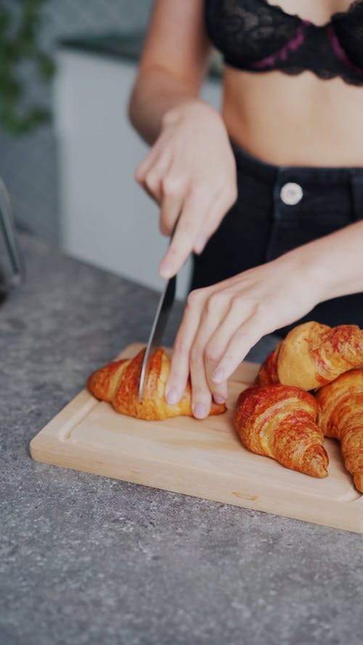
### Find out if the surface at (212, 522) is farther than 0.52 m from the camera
yes

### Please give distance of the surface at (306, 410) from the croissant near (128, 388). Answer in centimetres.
roughly 17.2 cm

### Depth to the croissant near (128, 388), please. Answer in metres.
I'd say 1.062 m.

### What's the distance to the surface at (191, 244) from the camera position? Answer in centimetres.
Roughly 108.6 cm.

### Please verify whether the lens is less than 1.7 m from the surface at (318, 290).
yes

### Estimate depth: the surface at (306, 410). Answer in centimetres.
100.9 cm from the camera.

